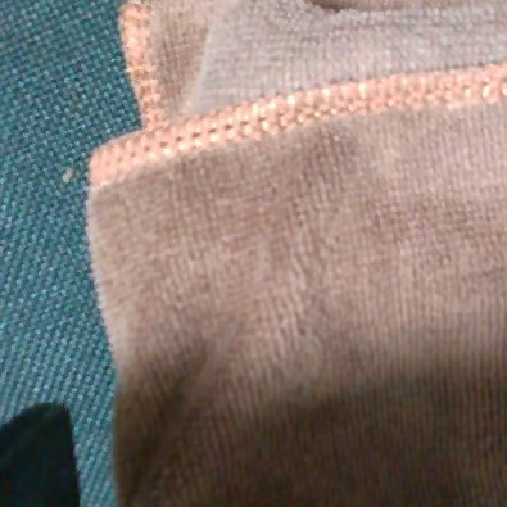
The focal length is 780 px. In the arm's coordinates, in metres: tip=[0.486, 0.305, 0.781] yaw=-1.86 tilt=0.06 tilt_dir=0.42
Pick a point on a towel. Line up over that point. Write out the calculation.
Towel: pixel (383, 311)
Where the gripper would land: (347, 453)
Error right in the image ≈ 0.006 m
Error up in the image ≈ 0.024 m
Image right, in the arm's axes = (cos(yaw), sin(yaw)) = (cos(-1.86), sin(-1.86)) = (-0.285, -0.958)
Image up, in the arm's axes = (-sin(yaw), cos(yaw)) = (0.958, -0.285)
Move = error right * image right + error up * image up = 0.006 * (-0.285, -0.958) + 0.024 * (0.958, -0.285) = (0.021, -0.013) m
Target = tip + move = (0.486, 0.305) + (0.021, -0.013) = (0.507, 0.292) m
Distance to move = sqrt(0.021^2 + (-0.013)^2) = 0.025 m
Lined up already (within 0.02 m)? 0.025 >= 0.02, so no
